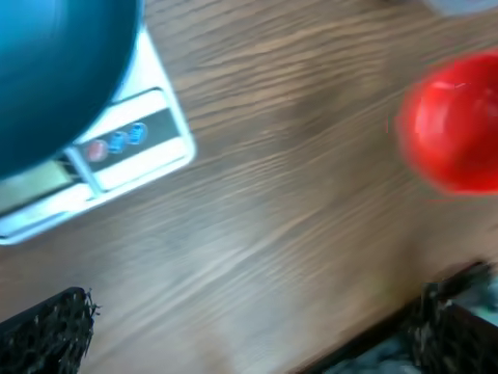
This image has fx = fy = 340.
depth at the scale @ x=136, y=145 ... 9.3 inches
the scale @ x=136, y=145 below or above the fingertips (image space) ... above
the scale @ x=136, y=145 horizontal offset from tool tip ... 3.3 inches left
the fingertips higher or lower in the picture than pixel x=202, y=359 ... higher
